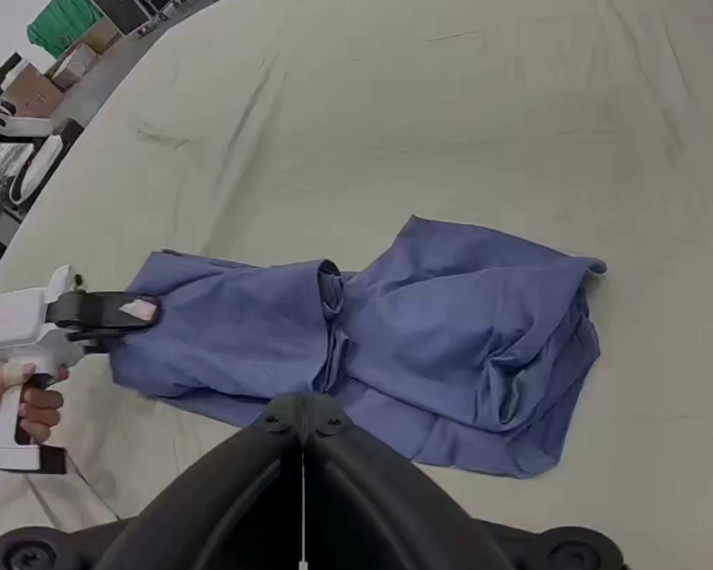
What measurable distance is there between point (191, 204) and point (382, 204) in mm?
298

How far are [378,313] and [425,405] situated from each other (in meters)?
0.081

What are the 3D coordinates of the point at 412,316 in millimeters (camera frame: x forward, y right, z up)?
(295, 42, -24)

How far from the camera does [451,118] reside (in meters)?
0.406

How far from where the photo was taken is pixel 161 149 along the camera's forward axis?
665mm

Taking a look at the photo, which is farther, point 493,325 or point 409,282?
point 409,282

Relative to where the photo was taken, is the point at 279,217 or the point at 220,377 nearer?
the point at 220,377

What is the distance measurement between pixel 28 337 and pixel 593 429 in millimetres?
496

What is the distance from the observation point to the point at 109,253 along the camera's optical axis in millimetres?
567

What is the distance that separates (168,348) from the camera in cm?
34.5

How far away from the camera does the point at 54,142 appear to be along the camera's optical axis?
1961mm

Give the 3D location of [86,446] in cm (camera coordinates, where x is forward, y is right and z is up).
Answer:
(39.8, -33.1, -21.9)

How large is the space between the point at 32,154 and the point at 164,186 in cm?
251.6

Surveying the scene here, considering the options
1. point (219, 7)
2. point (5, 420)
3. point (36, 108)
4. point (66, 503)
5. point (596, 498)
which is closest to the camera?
point (596, 498)

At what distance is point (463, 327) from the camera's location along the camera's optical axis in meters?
0.272

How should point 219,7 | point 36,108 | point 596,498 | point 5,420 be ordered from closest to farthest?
point 596,498 → point 5,420 → point 219,7 → point 36,108

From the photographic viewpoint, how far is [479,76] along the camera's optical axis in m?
0.417

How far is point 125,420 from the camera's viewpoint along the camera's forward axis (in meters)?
0.392

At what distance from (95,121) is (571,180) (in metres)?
1.418

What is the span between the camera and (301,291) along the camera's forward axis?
1.050 ft

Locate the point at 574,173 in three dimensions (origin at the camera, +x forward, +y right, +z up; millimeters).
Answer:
(317, 201, 94)

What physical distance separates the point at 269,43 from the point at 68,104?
5.893 meters

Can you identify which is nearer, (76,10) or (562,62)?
(562,62)
